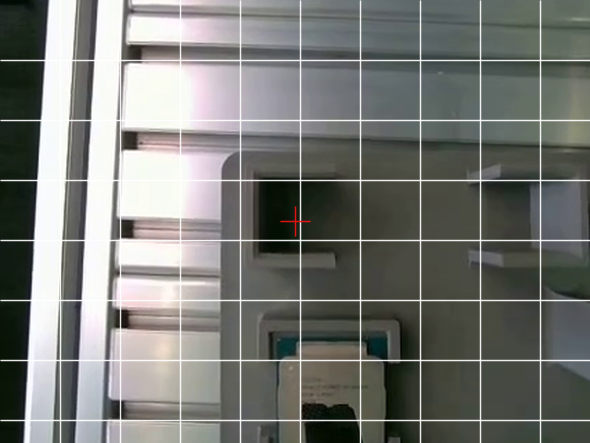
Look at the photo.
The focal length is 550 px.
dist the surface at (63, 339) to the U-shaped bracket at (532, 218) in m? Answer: 0.213 m.
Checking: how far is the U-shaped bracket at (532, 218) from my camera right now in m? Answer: 0.235 m.
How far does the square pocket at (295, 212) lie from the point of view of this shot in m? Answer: 0.238 m.
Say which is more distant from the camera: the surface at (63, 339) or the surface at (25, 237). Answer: The surface at (25, 237).
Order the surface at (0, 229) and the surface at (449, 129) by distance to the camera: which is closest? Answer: The surface at (449, 129).
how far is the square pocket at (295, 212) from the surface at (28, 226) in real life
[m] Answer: 1.006 m.
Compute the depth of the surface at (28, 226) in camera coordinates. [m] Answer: 1.094 m.
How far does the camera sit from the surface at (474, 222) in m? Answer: 0.237 m.
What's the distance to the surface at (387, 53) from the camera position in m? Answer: 0.244 m.
